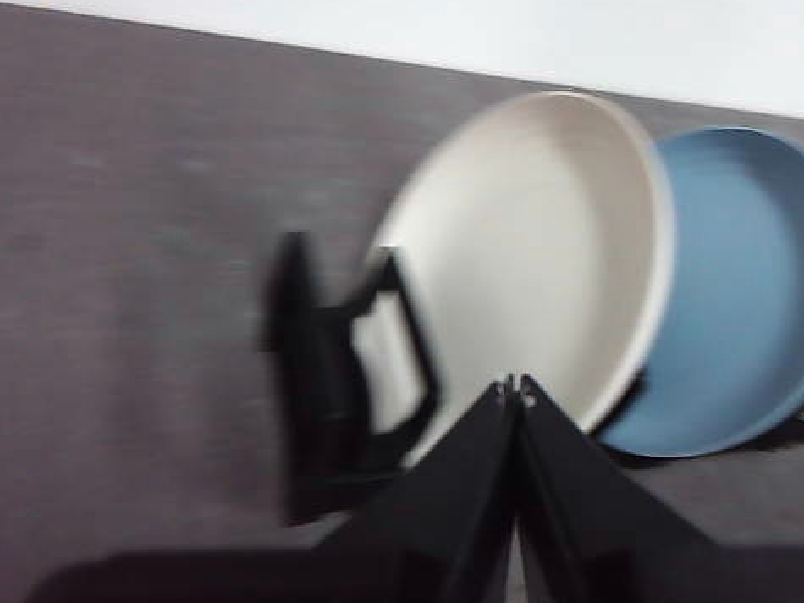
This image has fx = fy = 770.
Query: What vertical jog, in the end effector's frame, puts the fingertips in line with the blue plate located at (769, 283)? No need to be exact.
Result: 10 cm down
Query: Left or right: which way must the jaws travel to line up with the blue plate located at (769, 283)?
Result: right
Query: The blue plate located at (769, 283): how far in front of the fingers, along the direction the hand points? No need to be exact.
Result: 29 cm
